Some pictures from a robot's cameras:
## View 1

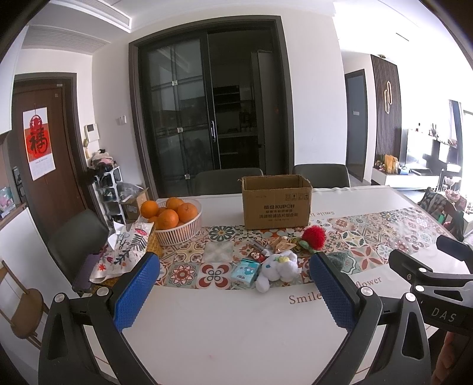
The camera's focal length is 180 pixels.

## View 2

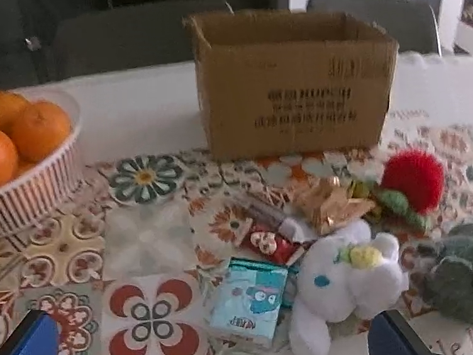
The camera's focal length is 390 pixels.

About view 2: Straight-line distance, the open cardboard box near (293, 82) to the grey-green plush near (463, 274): 27 centimetres.
